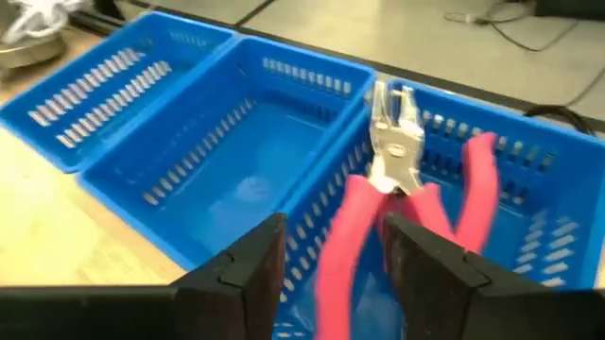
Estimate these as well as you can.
The fingertips would draw level with the tray near (189, 142) after a forward move of 11.5 cm.
The arm's lateral step to align the jaws with the tray near (189, 142) is 9.2 cm to the left.
